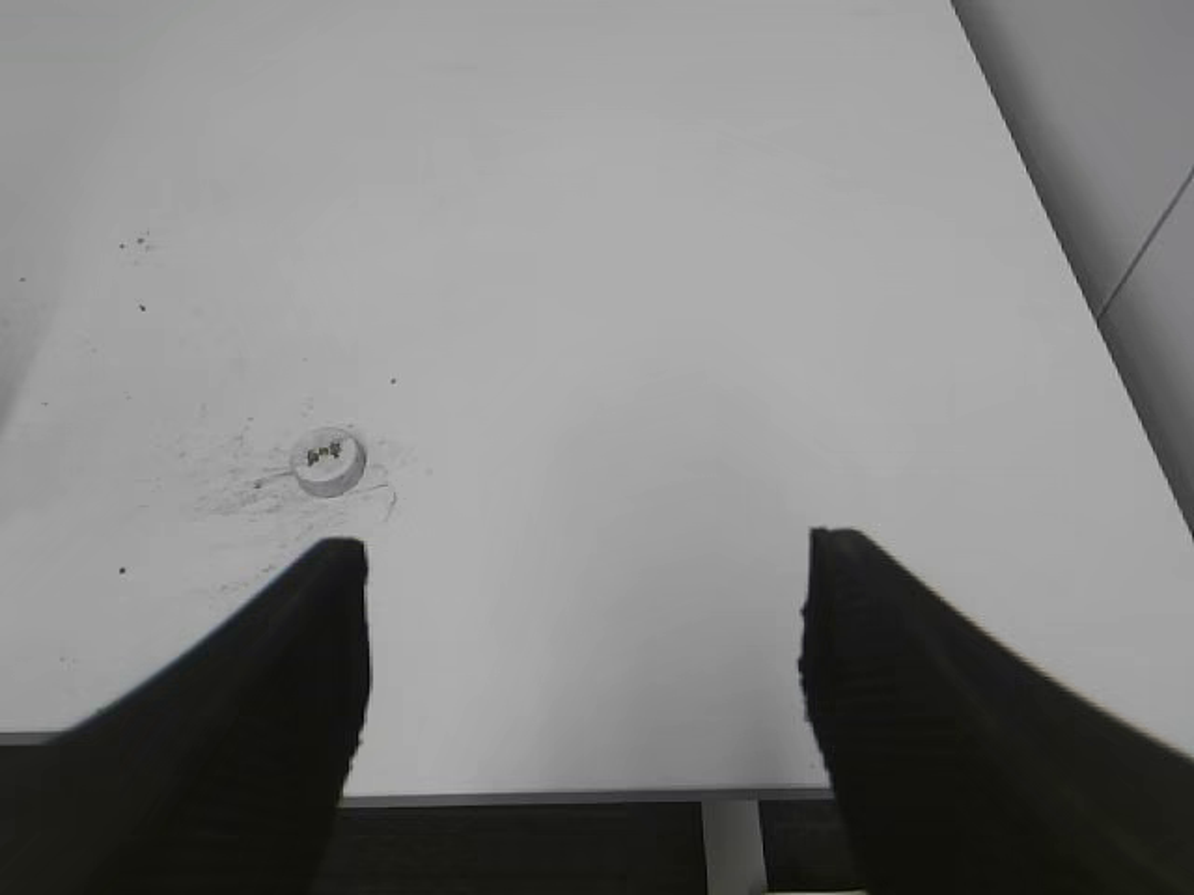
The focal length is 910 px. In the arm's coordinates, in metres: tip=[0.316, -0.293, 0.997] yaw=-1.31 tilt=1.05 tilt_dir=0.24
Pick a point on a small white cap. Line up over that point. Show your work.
Small white cap: pixel (331, 461)
Spot straight below the gripper: (556, 892)
Gap right in the image ≈ -0.100 m
Gap up in the image ≈ 0.169 m
Image right, in the arm's axes = (cos(yaw), sin(yaw)) = (cos(-1.31), sin(-1.31)) = (0.258, -0.966)
Image up, in the arm's axes = (-sin(yaw), cos(yaw)) = (0.966, 0.258)
Move = gap right × image right + gap up × image up = -0.100 × (0.258, -0.966) + 0.169 × (0.966, 0.258) = (0.137, 0.140) m
Target = tip + move = (0.316, -0.293) + (0.137, 0.140) = (0.453, -0.153) m
Length of the move = √(0.137² + 0.140²) = 0.196 m
Lined up to begin with (within 0.02 m)? 0.196 ≥ 0.02, so no
